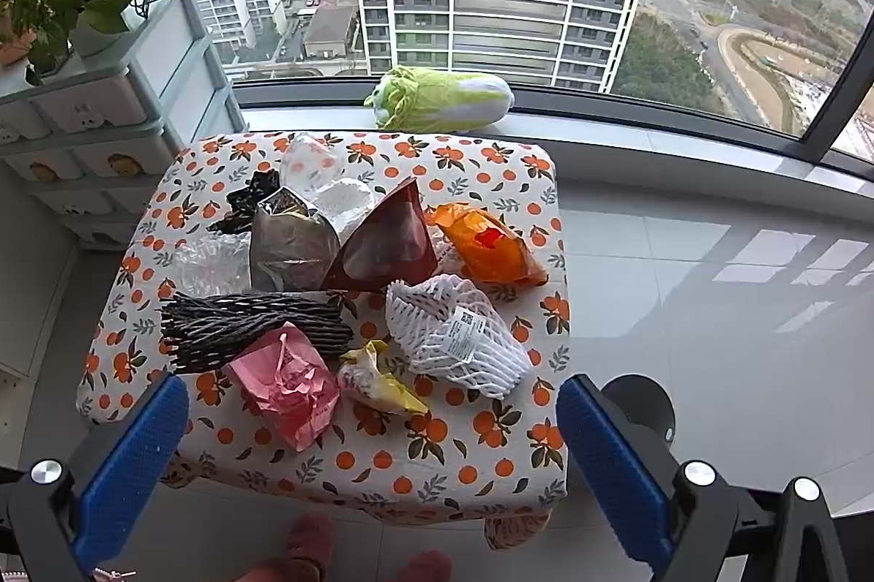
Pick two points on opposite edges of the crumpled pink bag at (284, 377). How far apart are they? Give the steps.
Real size ≈ 12.2 cm
Opposite edges: (256, 341), (325, 429)
Size in pixels = √((325 - 256)² + (429 - 341)²) = 112 px
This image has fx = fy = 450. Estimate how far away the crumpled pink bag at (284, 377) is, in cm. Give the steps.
Depth = focal length × real size / size in pixels = 450 × 12.2 / 112 = 49.0 cm
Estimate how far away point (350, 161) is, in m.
0.684
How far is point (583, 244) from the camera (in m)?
1.294
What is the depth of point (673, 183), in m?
1.326
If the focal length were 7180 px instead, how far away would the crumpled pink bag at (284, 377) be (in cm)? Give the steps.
Depth = focal length × real size / size in pixels = 7180 × 12.2 / 112 = 782.1 cm
